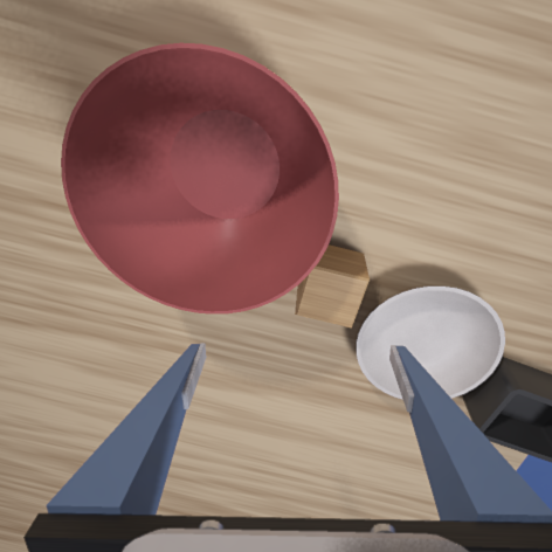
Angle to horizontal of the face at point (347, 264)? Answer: 90 deg
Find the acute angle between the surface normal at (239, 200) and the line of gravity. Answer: 0 deg
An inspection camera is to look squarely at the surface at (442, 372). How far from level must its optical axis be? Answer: 55 deg
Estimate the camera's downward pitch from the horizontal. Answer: 60 deg
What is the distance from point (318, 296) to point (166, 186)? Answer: 5 inches
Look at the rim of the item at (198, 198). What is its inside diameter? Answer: 5 inches
